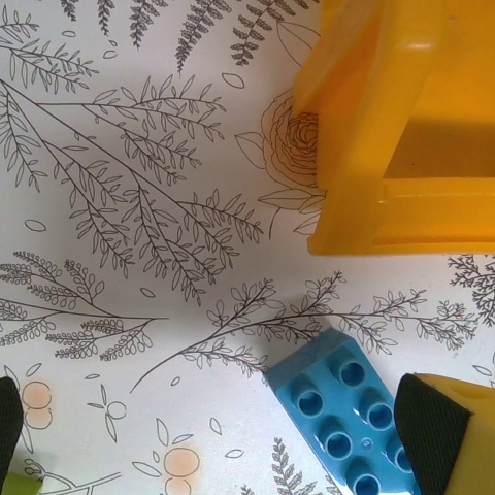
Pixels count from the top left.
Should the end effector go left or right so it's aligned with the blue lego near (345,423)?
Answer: right
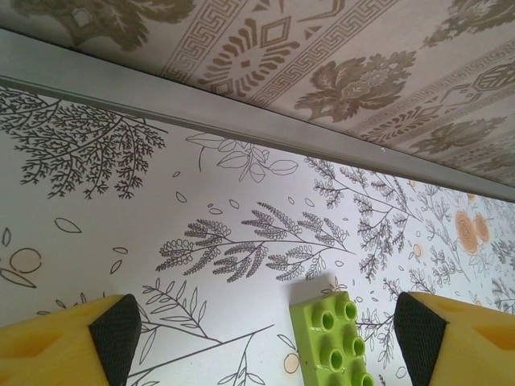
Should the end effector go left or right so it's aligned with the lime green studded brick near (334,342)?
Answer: right
